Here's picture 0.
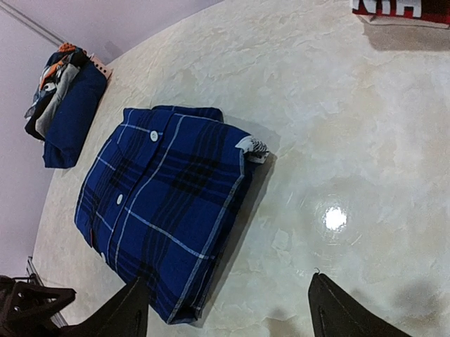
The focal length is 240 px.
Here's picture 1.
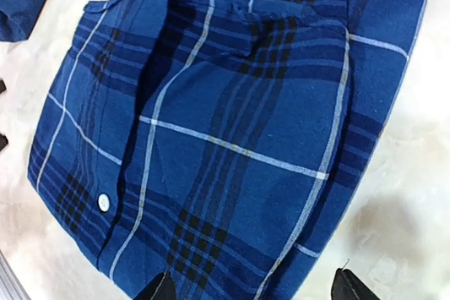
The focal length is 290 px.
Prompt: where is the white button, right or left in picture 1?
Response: left

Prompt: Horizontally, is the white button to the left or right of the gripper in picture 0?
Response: left

